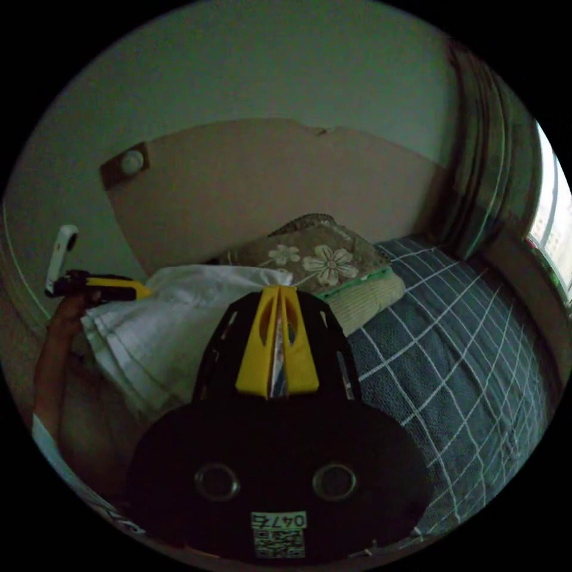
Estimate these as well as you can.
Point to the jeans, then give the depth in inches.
No jeans in this image.
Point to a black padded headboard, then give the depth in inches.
Not in this picture.
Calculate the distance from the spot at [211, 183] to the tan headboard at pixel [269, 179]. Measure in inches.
8.9in.
